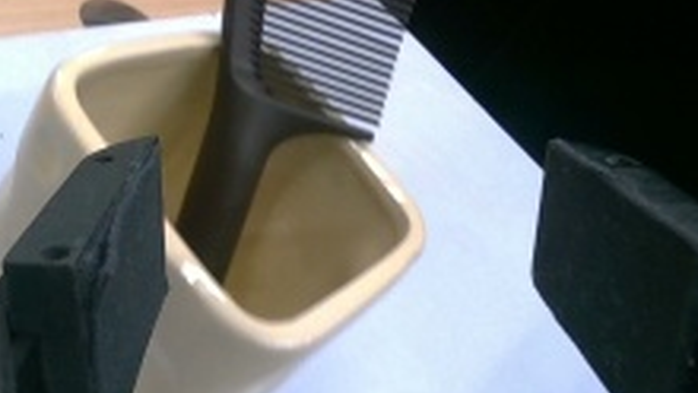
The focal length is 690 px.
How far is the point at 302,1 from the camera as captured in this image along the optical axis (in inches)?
7.05

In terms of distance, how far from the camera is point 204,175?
0.630ft

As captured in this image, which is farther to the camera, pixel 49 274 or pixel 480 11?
pixel 480 11

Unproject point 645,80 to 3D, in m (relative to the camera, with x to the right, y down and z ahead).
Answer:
(0.459, -0.182, 1.116)

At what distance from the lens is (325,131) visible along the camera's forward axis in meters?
0.19

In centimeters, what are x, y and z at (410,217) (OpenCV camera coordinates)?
(1.6, 0.5, 18.7)

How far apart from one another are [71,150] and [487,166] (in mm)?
388

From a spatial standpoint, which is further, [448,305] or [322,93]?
[448,305]

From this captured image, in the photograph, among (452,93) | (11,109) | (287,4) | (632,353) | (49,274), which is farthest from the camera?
(452,93)

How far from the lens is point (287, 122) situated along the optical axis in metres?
0.19

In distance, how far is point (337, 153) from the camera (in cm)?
19.6

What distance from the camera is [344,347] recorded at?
30.6 cm

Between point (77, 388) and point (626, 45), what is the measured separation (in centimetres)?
116.9

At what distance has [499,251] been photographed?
429 millimetres

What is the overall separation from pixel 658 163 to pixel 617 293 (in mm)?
1143

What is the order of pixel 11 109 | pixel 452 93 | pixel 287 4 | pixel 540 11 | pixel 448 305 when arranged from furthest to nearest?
pixel 540 11 > pixel 452 93 > pixel 448 305 > pixel 11 109 > pixel 287 4

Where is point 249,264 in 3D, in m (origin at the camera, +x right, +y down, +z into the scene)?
(-0.033, 0.022, 0.222)

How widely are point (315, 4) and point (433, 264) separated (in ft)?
0.75

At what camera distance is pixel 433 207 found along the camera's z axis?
1.380 ft

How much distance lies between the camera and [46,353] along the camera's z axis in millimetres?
69

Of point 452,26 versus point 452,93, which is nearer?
point 452,93

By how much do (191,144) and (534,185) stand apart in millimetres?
364

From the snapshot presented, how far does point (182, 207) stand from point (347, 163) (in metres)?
0.05
